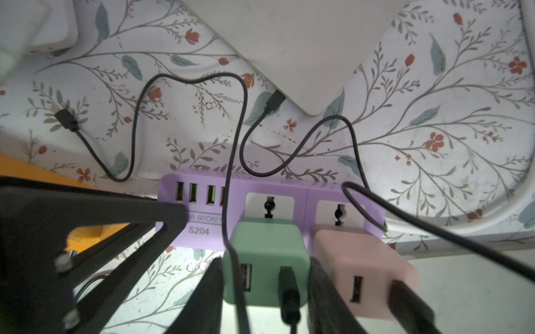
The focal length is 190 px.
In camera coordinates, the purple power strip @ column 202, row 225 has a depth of 13 centimetres.
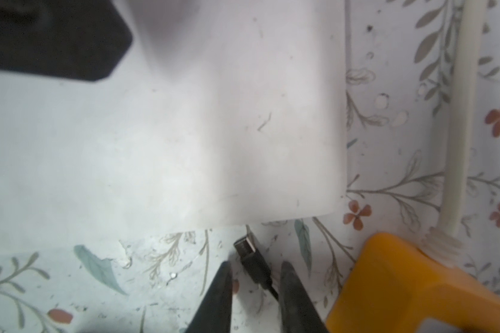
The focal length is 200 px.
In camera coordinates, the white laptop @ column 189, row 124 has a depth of 8 centimetres.
